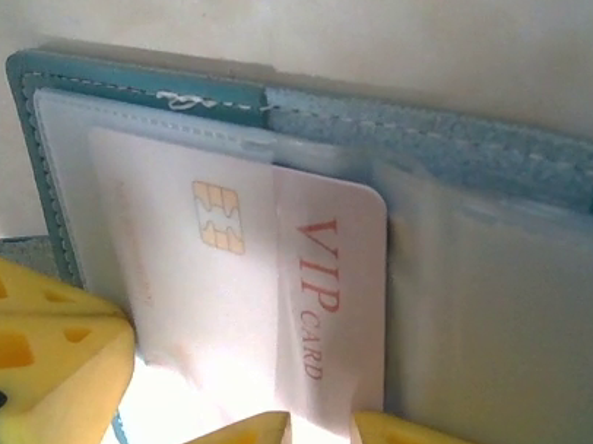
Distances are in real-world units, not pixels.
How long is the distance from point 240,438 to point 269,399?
21 mm

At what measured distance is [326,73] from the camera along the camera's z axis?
0.240 ft

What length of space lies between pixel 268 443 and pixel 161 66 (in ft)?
0.19

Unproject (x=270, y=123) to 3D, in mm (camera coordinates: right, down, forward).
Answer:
(-3, -13, 78)

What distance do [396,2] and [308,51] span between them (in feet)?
0.04

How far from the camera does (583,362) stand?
66mm

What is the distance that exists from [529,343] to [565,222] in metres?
0.02

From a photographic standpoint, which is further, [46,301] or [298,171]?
[46,301]

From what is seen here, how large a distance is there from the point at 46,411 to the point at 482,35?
0.08 m

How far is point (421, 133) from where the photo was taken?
67mm

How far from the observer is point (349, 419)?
0.299 feet

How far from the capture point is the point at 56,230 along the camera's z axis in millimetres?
120

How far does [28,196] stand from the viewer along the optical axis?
132 millimetres

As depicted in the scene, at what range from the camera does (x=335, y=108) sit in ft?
0.24

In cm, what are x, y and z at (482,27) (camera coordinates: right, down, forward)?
(2.0, -2.1, 6.0)

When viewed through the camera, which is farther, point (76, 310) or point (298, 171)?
point (76, 310)

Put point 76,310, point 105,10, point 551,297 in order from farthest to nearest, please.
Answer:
point 76,310, point 105,10, point 551,297

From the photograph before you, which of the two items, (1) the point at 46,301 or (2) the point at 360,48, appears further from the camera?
(1) the point at 46,301

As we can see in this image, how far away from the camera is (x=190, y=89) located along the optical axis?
83 mm

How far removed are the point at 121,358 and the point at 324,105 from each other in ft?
0.23

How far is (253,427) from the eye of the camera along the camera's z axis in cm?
8.3

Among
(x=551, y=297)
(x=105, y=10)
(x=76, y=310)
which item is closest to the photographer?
(x=551, y=297)

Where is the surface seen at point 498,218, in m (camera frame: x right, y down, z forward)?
(0.023, 0.000, 0.065)
